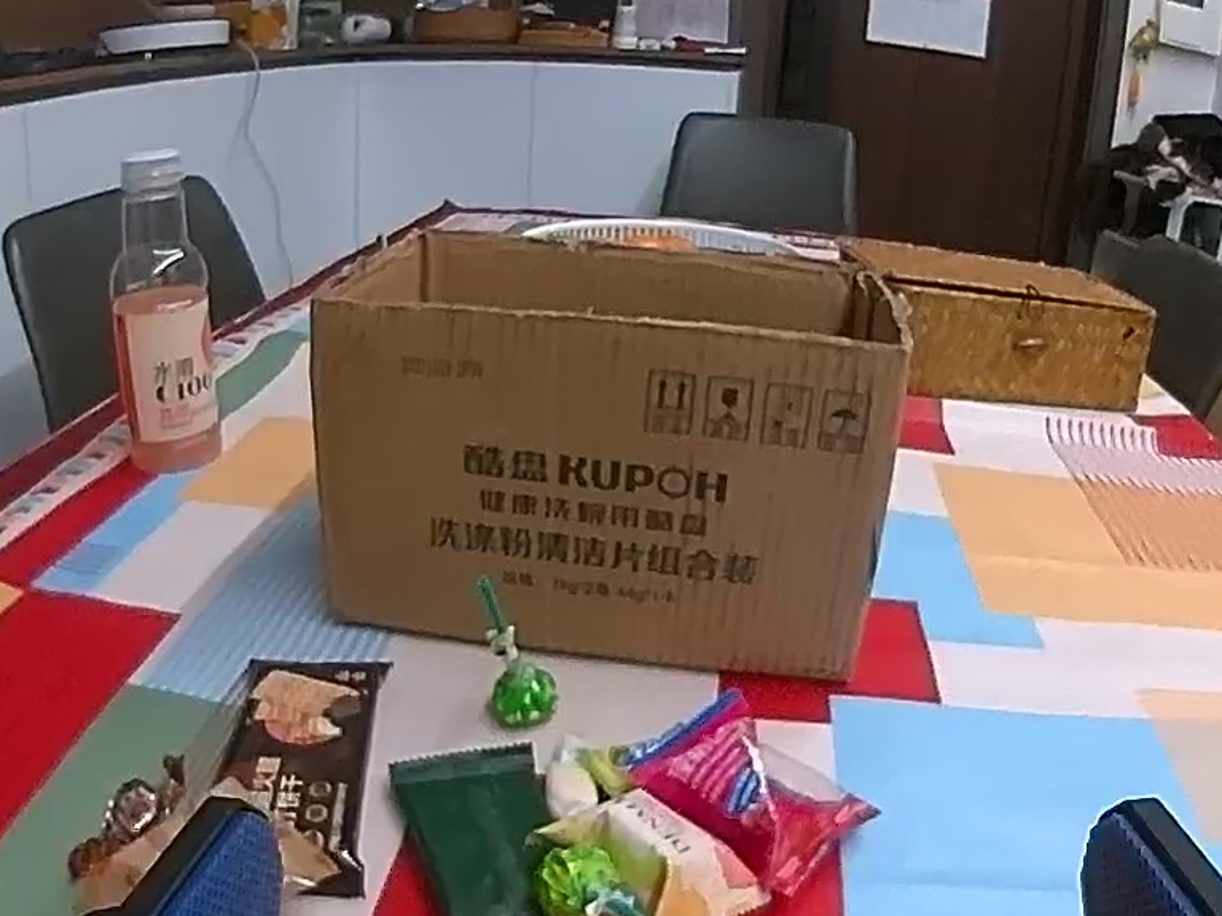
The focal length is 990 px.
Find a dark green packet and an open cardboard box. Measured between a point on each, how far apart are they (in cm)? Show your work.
Dark green packet: at (478, 843), depth ≈ 30.7 cm
Open cardboard box: at (614, 485), depth ≈ 38.0 cm
Offset across the image ≈ 12.7 cm
Depth offset = 38.0 - 30.7 = 7.3 cm
Distance = √(offset across the image² + depth offset²) = √(12.7² + 7.3²) = 14.6 cm
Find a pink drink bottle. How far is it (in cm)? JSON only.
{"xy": [163, 325], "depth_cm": 51.9}
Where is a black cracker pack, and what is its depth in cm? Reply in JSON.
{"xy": [311, 771], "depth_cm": 32.1}
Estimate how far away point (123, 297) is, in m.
0.511
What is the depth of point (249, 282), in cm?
115.7
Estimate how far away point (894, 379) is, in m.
0.352
